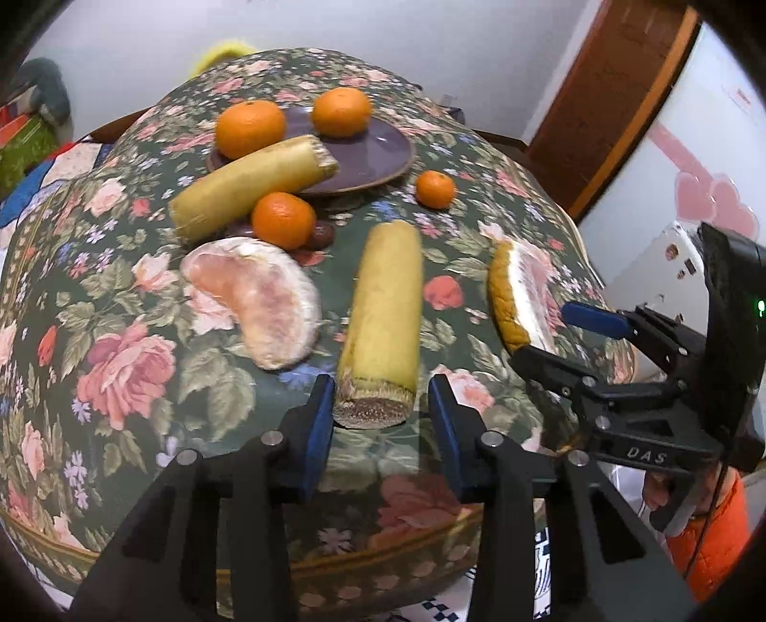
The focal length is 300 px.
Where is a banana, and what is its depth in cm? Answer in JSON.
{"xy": [378, 361], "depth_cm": 10.9}
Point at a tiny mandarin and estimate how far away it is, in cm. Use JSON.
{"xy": [434, 188], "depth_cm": 21.6}
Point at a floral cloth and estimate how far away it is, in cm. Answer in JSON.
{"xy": [144, 331], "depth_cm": 11.9}
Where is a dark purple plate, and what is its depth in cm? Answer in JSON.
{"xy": [376, 156], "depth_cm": 25.7}
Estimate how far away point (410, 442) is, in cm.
11.9
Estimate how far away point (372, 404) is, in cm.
10.4
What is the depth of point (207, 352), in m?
0.125
